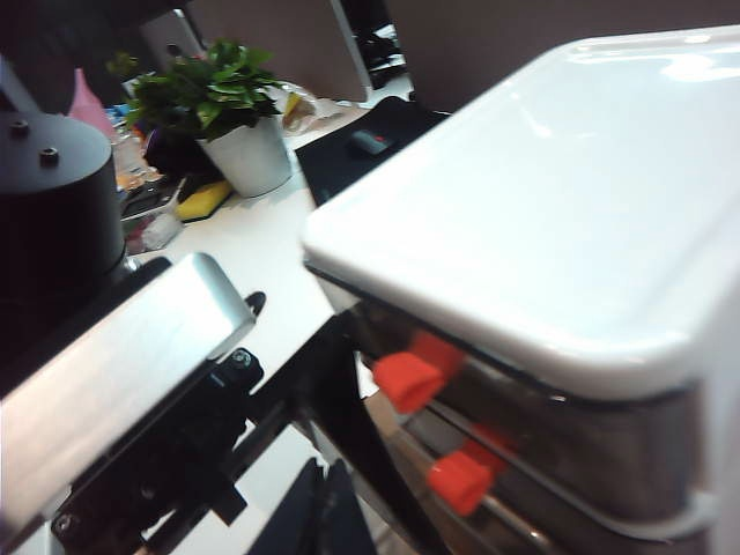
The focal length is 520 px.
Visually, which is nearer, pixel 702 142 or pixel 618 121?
pixel 702 142

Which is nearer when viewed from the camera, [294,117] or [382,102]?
[382,102]

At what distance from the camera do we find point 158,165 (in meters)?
1.121

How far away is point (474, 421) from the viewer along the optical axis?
6.10 inches

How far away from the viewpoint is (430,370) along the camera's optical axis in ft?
0.476

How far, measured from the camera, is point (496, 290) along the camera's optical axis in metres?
0.123

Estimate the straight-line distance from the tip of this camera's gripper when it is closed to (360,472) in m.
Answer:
0.096

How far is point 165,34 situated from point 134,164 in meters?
1.412

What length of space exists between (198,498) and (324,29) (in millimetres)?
1166

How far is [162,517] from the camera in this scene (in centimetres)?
18.1

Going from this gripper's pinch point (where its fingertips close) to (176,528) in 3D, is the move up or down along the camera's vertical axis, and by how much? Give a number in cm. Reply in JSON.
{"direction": "down", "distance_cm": 4.8}

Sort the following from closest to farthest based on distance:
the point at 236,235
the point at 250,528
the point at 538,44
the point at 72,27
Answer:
1. the point at 250,528
2. the point at 538,44
3. the point at 236,235
4. the point at 72,27

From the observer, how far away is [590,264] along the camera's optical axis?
4.71 inches

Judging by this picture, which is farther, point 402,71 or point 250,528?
point 402,71

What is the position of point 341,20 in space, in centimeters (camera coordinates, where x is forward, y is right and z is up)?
(111.2, -7.4, 53.8)

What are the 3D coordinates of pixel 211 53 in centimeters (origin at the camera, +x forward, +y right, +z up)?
(93.0, -29.1, 39.1)

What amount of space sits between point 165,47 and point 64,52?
1119mm

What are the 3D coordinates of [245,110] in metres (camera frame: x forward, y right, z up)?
(0.882, -0.219, 0.277)

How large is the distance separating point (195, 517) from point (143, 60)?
10.990ft

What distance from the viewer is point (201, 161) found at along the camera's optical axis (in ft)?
3.532

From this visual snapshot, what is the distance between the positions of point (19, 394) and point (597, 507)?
139mm

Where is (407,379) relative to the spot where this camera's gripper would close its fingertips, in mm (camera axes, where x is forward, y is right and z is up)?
(48, 17, 9)

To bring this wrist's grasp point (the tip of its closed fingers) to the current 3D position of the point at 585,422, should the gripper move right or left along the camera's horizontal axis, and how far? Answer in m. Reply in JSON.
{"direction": "right", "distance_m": 0.054}

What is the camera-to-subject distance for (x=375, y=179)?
0.197m

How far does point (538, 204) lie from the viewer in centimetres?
14.6

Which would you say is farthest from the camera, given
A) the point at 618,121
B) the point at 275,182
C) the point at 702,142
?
the point at 275,182

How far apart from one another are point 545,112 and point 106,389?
16.6 centimetres
